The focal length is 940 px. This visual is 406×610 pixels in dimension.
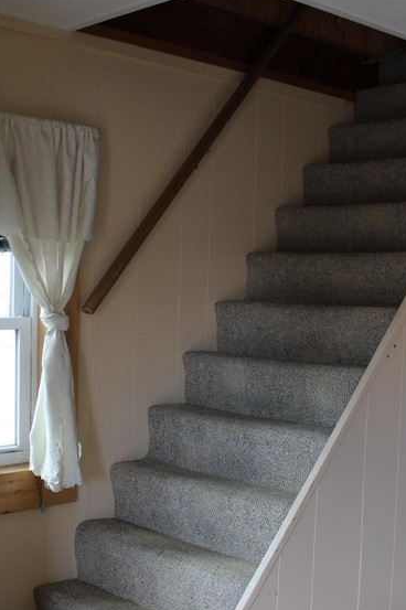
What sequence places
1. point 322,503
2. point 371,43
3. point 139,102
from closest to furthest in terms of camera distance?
point 322,503, point 139,102, point 371,43

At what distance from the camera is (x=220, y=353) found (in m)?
3.92

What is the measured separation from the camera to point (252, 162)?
4183mm

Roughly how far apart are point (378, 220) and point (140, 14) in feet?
4.28

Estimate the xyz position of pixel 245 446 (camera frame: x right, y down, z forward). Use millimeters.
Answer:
(156, 520, 3454)

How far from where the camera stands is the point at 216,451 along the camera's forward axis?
3.54 metres

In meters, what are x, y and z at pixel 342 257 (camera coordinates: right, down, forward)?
(0.58, -0.20, 3.98)

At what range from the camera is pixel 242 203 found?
4.15 m

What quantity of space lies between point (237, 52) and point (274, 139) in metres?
0.43

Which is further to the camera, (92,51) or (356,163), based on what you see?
(356,163)

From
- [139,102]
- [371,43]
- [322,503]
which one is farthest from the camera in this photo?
[371,43]

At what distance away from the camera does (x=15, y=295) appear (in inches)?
134

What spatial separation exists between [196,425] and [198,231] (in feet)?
2.78

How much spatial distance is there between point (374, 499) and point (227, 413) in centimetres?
75

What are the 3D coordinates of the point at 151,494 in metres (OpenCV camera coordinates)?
(-0.19, 0.71, 3.48)

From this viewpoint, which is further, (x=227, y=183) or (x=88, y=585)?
(x=227, y=183)

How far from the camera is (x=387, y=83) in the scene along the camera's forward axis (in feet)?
15.6

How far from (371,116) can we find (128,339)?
177 cm

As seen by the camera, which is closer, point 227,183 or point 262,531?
point 262,531

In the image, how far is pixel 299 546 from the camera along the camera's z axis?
293 centimetres

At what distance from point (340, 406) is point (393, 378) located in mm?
249

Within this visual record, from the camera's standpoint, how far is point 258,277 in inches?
163

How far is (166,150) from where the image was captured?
12.5ft
